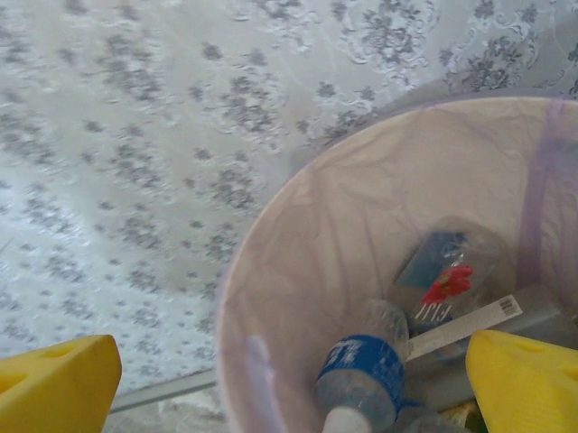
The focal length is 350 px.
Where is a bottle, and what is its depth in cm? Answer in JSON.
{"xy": [359, 383], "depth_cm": 24.7}
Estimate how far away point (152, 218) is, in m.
0.350
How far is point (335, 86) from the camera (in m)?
0.265
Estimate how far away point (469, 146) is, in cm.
26.6
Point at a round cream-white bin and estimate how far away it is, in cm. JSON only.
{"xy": [328, 247], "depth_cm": 32.7}
